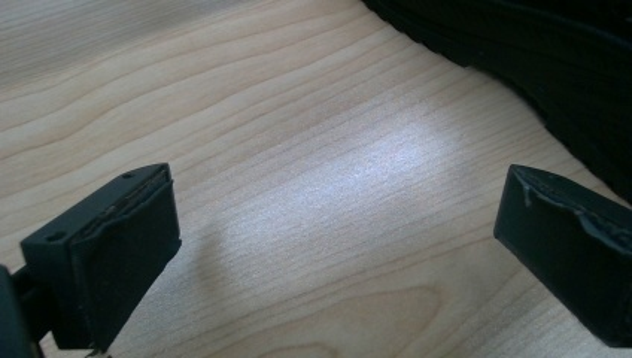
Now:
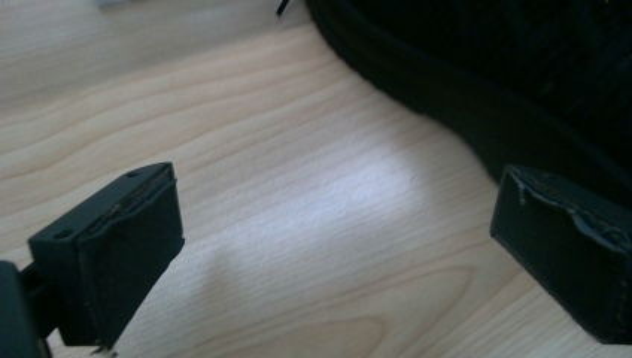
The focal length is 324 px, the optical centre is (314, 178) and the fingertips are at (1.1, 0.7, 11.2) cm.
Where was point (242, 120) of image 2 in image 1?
[268, 79]
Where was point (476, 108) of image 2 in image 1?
[538, 49]
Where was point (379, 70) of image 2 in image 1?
[415, 19]
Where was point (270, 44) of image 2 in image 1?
out of view
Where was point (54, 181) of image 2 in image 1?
[74, 151]
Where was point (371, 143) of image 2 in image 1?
[412, 100]
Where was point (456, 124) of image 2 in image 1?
[509, 74]
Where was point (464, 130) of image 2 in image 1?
[518, 80]
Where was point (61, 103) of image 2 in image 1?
[76, 71]
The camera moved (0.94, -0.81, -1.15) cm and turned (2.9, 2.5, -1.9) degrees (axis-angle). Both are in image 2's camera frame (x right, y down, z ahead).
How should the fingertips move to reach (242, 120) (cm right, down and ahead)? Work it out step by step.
Same point in image 1: (268, 79)
Lens distortion: small
With the camera's turn undone = (268, 79) rotated by (-2.9, -2.5, 1.9) degrees = (257, 94)
Parallax in y = 94 − 120 = -26 px
Pixels from centre = 94 − 178 = -84 px
Depth = (focal length × move down − pixels from centre × move ahead) ÷ parallax = (324 × (-0.81) − (-84) × (-1.15)) ÷ (-26) = (-262.44 − 96.6) ÷ (-26) = -359.04 ÷ (-26) = 13.8 cm
Right of the camera = (x − centre x) × depth ÷ focal length = (242 − 314) × 13.8 ÷ 324 = -3.1 cm
Down from the camera = (y − centre y) × depth ÷ focal length = (120 − 178) × 13.8 ÷ 324 = -2.5 cm
From the fingertips = (right, down, depth) − fingertips = (-3.1, -2.5, 13.8) − (1.1, 0.7, 11.2) = (-4.2, -3.2, 2.6) cm
Between the fingers? no
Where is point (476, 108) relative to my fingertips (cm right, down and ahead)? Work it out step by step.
Same point in image 1: (538, 49)
Lens distortion: small
With the camera's turn undone = (538, 49) rotated by (-2.9, -2.5, 1.9) degrees = (518, 78)
Parallax in x = 518 − 476 = 42 px
Pixels from centre = 518 − 314 = 204 px
Depth = (focal length × move right − pixels from centre × move ahead) ÷ parallax = (324 × 0.94 − 204 × (-1.15)) ÷ 42 = (304.56 − (-234.6)) ÷ 42 = 539.16 ÷ 42 = 12.8 cm
Right of the camera = (x − centre x) × depth ÷ focal length = (476 − 314) × 12.8 ÷ 324 = 6.4 cm
Down from the camera = (y − centre y) × depth ÷ focal length = (108 − 178) × 12.8 ÷ 324 = -2.8 cm
From the fingertips = (right, down, depth) − fingertips = (6.4, -2.8, 12.8) − (1.1, 0.7, 11.2) = (5.3, -3.5, 1.6) cm
Between the fingers? no
